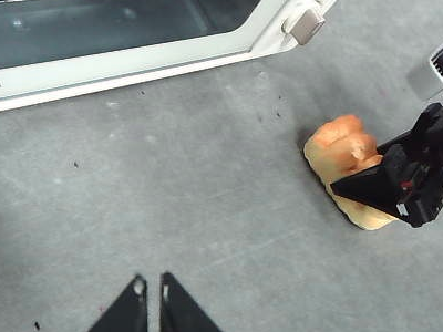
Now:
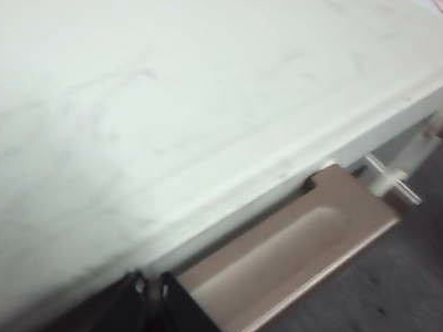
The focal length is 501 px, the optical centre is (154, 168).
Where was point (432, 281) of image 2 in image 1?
[315, 108]
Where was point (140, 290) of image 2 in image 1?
on the gripper
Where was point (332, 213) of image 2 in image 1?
out of view
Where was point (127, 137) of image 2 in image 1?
out of view
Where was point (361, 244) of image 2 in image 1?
out of view
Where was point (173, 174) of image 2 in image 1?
out of view
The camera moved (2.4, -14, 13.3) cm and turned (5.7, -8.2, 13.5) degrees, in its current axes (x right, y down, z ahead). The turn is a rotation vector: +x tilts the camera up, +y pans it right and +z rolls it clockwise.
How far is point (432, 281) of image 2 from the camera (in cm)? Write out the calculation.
Match in image 1: (315, 108)
Lens distortion: small
Corrected for the turn = (315, 108) rotated by (-5.7, 8.2, -13.5) degrees = (382, 110)
Disparity in y = 110 - 281 = -171 px
Pixels from centre = 110 - 168 = -58 px
Depth = (focal length × move down - pixels from centre × move ahead) / disparity = (501 × (-14) - (-58) × 13.3) / (-171) = (-7014 - (-771.4)) / (-171) = -6242.6 / (-171) = 36.5 cm
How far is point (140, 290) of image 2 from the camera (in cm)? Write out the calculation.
Match in image 1: it moves with the camera, so can't triangulate
Depth by eye ≈ 10.7 cm
